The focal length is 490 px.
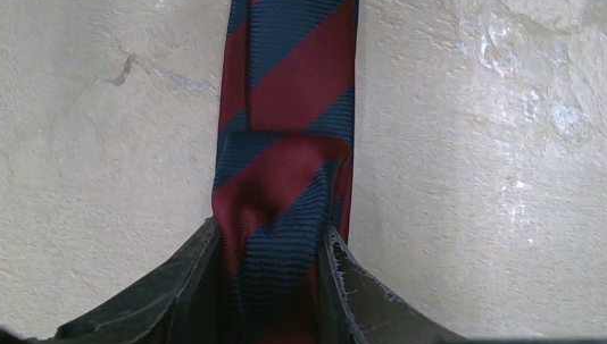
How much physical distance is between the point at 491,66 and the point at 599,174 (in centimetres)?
4.9

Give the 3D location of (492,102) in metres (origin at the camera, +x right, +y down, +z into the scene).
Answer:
(0.063, -0.023, 0.163)

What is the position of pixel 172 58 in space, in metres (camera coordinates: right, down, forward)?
(-0.047, -0.040, 0.172)

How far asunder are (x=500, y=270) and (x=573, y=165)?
42mm

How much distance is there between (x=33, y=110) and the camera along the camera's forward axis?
17.4 cm

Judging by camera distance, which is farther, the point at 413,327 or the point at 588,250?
the point at 588,250

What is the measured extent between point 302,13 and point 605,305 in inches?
5.22

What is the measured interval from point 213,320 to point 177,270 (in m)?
0.015

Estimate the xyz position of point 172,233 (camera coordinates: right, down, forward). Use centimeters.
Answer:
(-4.5, 2.1, 16.6)

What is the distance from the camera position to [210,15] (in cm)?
17.3

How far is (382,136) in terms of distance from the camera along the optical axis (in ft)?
0.540

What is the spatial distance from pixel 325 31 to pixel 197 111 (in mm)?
52

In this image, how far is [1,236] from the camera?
0.171 m

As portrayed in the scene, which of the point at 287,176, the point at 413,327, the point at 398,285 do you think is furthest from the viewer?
the point at 398,285

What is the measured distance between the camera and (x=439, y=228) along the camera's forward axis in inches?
6.32

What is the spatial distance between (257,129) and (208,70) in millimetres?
32

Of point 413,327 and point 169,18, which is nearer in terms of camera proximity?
point 413,327

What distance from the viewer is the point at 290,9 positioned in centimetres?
15.7

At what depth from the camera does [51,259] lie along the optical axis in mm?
169

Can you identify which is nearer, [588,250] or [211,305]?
[211,305]

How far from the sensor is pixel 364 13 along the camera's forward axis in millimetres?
169

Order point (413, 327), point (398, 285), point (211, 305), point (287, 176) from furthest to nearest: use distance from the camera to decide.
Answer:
1. point (398, 285)
2. point (287, 176)
3. point (211, 305)
4. point (413, 327)

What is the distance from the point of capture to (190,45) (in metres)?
0.172
